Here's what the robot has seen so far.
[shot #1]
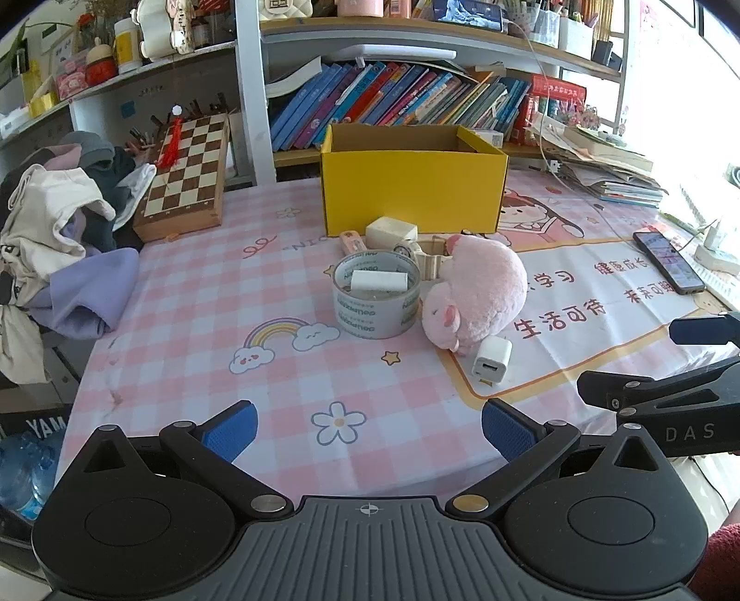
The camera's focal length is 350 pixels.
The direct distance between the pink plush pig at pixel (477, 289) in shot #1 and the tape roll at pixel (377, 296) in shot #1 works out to 88 mm.
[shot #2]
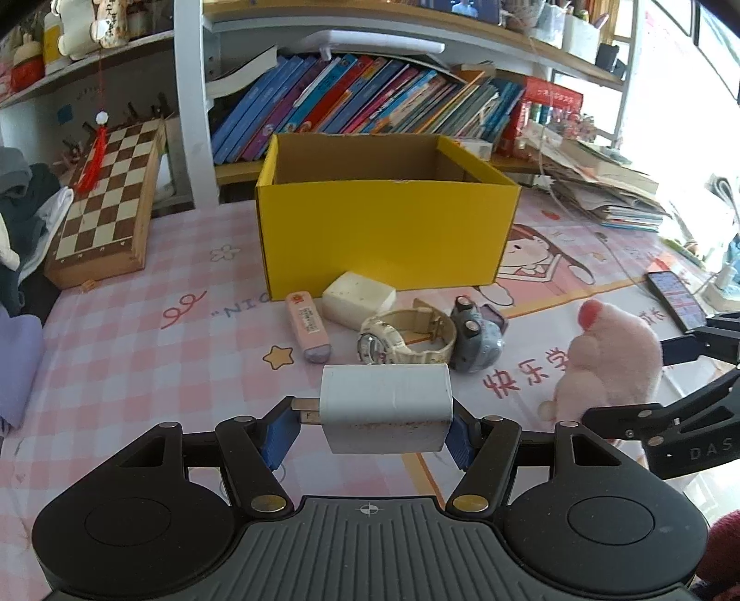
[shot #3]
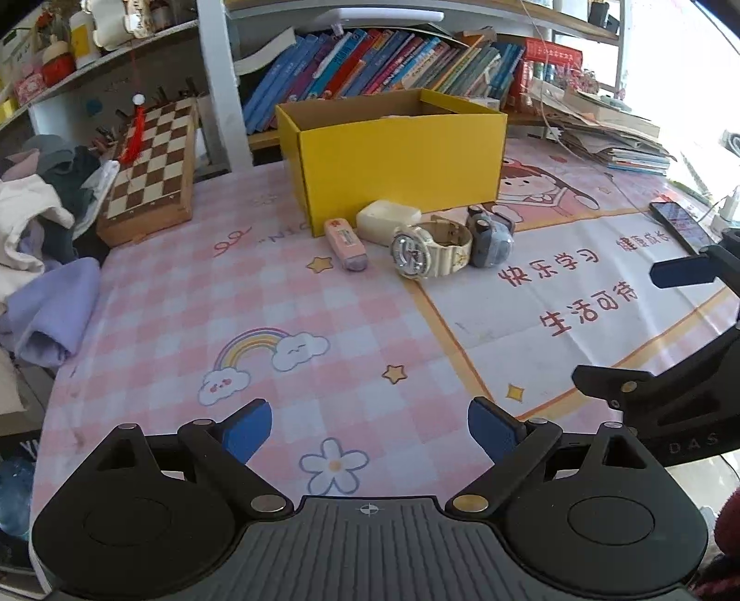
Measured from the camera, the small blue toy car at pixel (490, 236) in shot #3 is 279 mm away.
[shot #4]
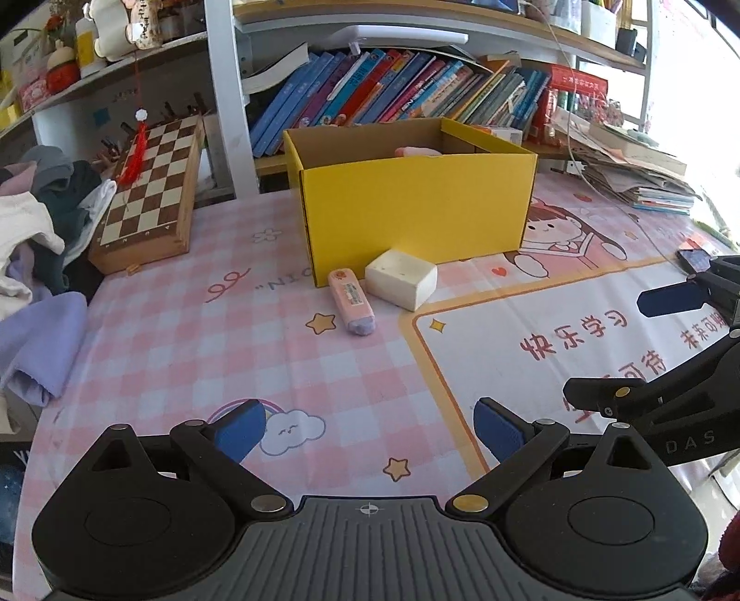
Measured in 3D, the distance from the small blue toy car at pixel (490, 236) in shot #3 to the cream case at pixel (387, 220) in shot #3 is 98 mm.
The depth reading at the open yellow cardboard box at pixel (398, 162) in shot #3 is 323 mm.
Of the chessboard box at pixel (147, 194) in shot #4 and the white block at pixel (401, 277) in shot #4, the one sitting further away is the chessboard box.
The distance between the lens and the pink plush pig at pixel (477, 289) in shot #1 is 263 mm.
